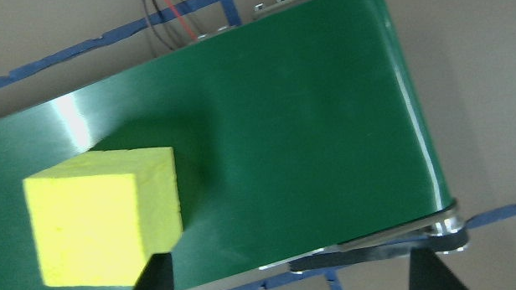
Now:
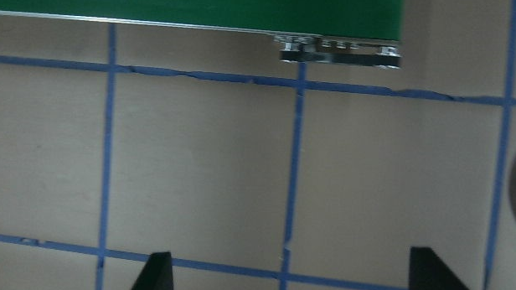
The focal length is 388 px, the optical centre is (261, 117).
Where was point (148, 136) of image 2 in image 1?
out of view
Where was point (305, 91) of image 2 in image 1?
[336, 273]
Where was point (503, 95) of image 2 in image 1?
out of view
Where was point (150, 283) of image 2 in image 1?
on the gripper
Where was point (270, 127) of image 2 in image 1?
out of view
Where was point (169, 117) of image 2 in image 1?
out of view
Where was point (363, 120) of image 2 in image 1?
hidden
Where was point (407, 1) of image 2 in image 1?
[423, 100]
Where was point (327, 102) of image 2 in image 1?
[373, 275]
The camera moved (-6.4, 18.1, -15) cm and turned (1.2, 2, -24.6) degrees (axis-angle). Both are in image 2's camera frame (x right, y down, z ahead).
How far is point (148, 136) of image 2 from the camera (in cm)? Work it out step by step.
In image 1: out of view, so can't triangulate
Depth: about 49.6 cm
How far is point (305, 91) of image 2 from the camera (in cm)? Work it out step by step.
In image 1: (336, 273)
Lens distortion: small
With the camera's turn undone = (336, 273) rotated by (-1.2, -2, 24.6) degrees = (249, 296)
Parallax in y = 296 - 91 = 205 px
Pixels from centre = 296 - 117 = 179 px
Depth = (focal length * move down - pixels from centre * move ahead) / parallax = (388 * 18.1 - 179 * (-15)) / 205 = (7022.8 - (-2685)) / 205 = 9707.8 / 205 = 47.4 cm
